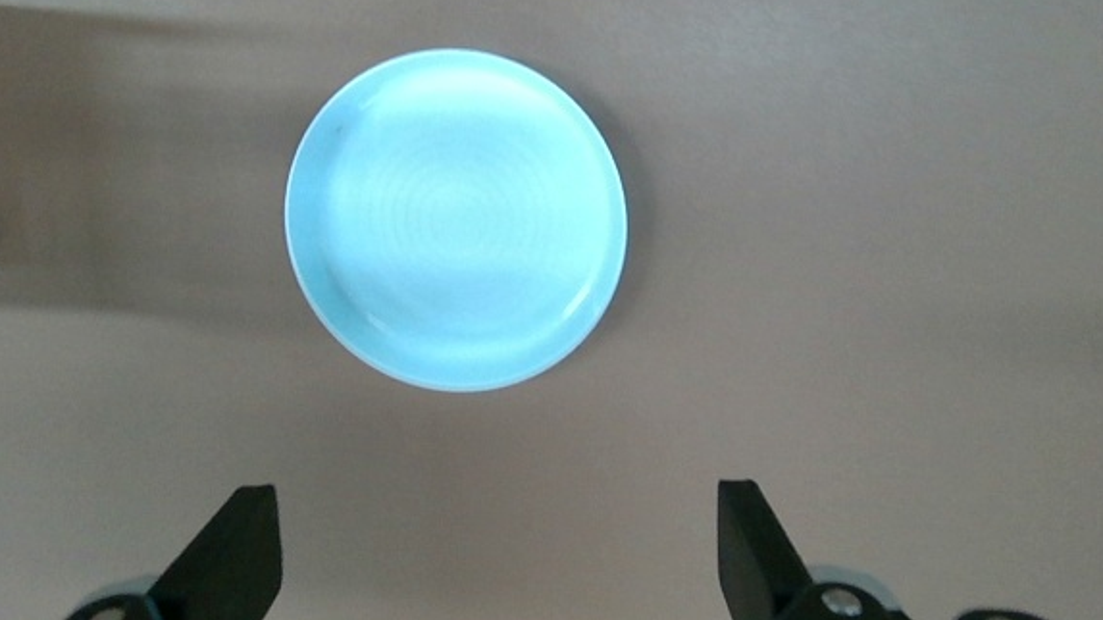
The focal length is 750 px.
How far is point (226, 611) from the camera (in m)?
0.12
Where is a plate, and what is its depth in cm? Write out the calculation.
Pixel: (459, 220)
Edges: (285, 220), (626, 220)
Size in pixels = 626 − 285 = 341 px
Actual size ≈ 18.9 cm
Distance from the camera = focal length × actual size / size in pixels = 750 × 18.9 / 341 = 41.6 cm
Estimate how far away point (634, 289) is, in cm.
41.9
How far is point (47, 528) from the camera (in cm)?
48.4
